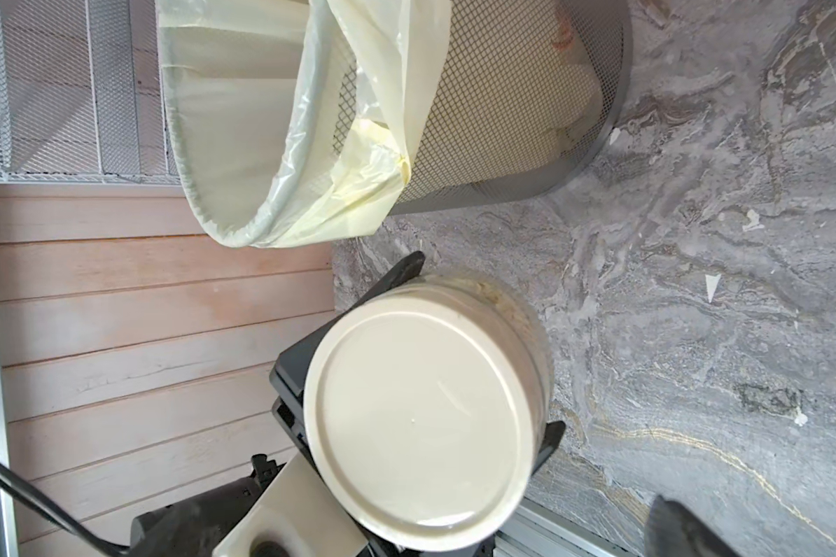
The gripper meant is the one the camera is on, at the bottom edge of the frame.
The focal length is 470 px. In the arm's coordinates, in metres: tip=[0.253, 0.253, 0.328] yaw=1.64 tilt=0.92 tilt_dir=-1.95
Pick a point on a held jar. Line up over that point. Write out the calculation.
Held jar: at (420, 431)
Where the gripper would land: (819, 314)
Gap right in the picture ~ -0.045 m
Gap up in the picture ~ -0.006 m
Picture right, in the arm's axes = (cos(yaw), sin(yaw)) = (cos(1.64), sin(1.64)) = (-0.069, 0.998)
Picture up, in the arm's axes = (-sin(yaw), cos(yaw)) = (-0.998, -0.069)
Move = gap right * picture right + gap up * picture up = -0.045 * (-0.069, 0.998) + (-0.006) * (-0.998, -0.069) = (0.009, -0.044) m
Goal = tip + move = (0.253, 0.253) + (0.009, -0.044) = (0.262, 0.209) m
Distance to move = sqrt(0.009**2 + (-0.044)**2) = 0.045 m
Already lined up (within 0.02 m)? 0.045 >= 0.02, so no
